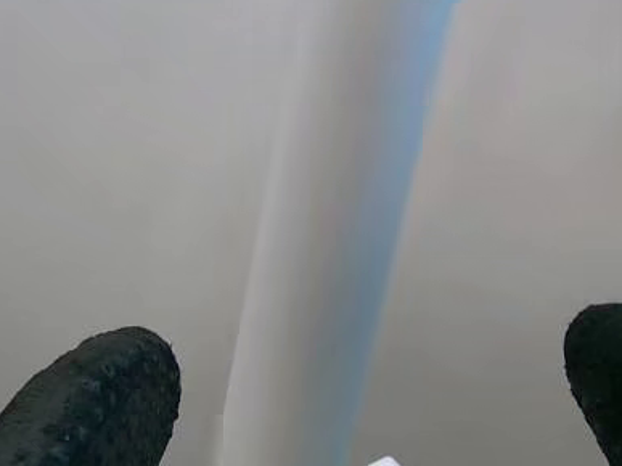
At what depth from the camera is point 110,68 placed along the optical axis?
1.420ft

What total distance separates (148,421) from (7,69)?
1.357 ft

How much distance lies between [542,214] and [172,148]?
248 mm

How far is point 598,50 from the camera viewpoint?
1.316ft

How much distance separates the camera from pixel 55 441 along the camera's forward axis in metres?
0.065

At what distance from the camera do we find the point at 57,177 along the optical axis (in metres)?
0.450

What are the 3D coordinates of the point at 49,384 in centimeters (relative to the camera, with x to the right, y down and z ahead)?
(-3.1, 1.8, 7.7)

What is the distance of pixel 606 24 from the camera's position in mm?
397

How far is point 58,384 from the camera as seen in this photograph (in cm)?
7.6

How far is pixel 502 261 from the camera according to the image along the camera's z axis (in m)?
0.437

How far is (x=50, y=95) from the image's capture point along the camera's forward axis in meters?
0.439

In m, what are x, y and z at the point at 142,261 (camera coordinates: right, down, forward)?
(-0.118, 0.021, 0.458)

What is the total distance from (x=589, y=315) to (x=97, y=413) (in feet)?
0.236

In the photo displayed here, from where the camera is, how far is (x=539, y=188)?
425 mm

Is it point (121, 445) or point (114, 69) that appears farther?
point (114, 69)

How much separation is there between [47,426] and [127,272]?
1.334 ft

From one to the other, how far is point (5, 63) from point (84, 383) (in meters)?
0.419

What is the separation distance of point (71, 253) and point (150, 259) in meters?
0.056

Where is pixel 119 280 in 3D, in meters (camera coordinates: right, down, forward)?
(-0.135, 0.034, 0.462)
